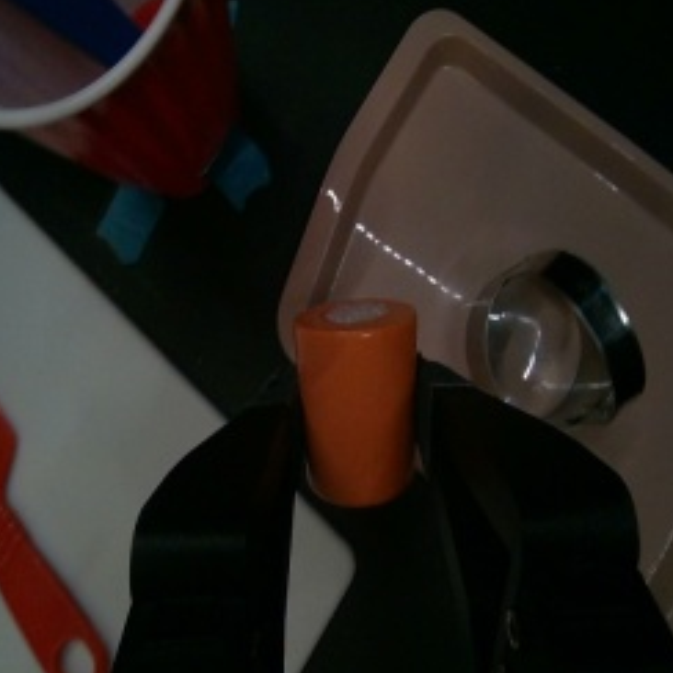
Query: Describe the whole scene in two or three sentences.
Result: A black gripper is holding an orange cylinder with a pale spot on its top. To the right is a pinkish-brown tray with a shiny round container on it, and in the top left is a red cup with a white rim near pieces of blue tape. A white board with a red utensil on it lies to the left, on a dark surface.
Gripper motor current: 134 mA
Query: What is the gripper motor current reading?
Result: 134 mA
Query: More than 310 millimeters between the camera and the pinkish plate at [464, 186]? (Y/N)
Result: N
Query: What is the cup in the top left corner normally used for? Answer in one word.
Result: Drinking
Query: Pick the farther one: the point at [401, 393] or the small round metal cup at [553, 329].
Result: small round metal cup at [553, 329]
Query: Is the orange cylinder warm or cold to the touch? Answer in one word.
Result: Unknown
